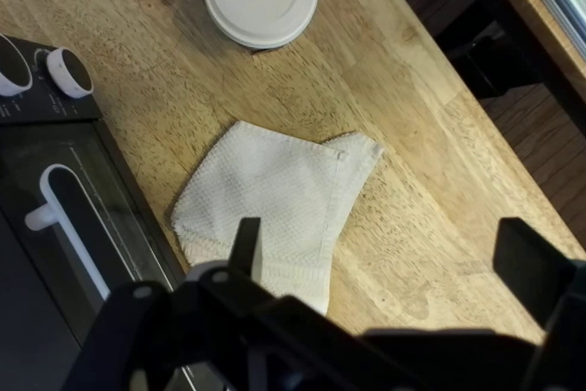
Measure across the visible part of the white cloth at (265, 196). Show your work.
Real size: about 17.0 cm
Edge pixels: (195, 172), (343, 224)
Size in pixels = sqrt((343 - 195)^2 + (224 - 172)^2) = 157 px
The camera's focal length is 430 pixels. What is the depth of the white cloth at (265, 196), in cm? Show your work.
Depth = focal length * real size / size in pixels = 430 * 17.0 / 157 = 46.6 cm
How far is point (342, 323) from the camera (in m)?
0.502
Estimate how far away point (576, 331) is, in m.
0.087
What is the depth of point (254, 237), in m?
0.140
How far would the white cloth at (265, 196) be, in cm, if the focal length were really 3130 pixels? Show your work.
Depth = focal length * real size / size in pixels = 3130 * 17.0 / 157 = 338.9 cm
